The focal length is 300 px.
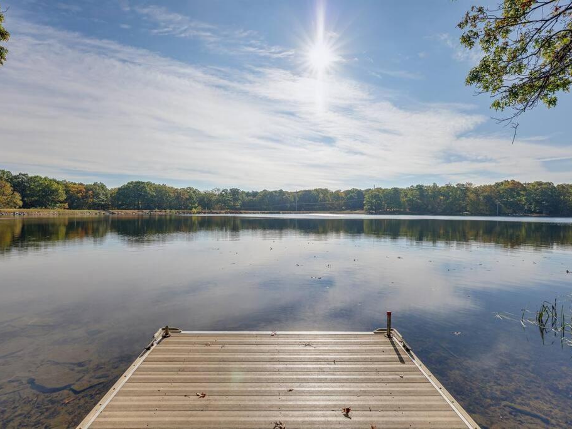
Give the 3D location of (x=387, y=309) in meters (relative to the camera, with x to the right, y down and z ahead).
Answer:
(5.53, 5.18, 16.78)

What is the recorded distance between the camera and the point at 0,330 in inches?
511

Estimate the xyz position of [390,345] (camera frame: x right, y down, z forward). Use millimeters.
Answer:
(3477, 4375, 10302)

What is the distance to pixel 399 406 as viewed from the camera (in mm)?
6945

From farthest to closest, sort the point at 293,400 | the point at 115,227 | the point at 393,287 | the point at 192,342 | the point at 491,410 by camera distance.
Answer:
the point at 115,227, the point at 393,287, the point at 192,342, the point at 491,410, the point at 293,400

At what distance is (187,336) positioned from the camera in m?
10.8

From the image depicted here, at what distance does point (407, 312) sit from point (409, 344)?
421cm

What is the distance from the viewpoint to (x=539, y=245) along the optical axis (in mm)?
44161

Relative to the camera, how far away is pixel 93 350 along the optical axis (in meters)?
11.2

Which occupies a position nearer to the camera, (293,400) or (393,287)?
(293,400)

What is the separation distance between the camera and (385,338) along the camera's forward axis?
10826mm

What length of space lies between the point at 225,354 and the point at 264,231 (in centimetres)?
5760

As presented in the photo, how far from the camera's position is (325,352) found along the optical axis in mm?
9667

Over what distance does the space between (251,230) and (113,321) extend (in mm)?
54144

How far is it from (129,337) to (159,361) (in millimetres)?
4583

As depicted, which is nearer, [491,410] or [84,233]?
[491,410]

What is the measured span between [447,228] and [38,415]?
83.0m

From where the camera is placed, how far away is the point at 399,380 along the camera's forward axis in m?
8.03

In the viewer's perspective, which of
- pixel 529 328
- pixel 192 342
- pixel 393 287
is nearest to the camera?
pixel 192 342

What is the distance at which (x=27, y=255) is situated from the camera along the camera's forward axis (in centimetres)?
3116

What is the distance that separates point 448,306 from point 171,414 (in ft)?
52.4

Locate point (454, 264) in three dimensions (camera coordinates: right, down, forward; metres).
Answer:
(16.39, 4.82, 30.08)

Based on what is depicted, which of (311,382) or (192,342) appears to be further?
(192,342)
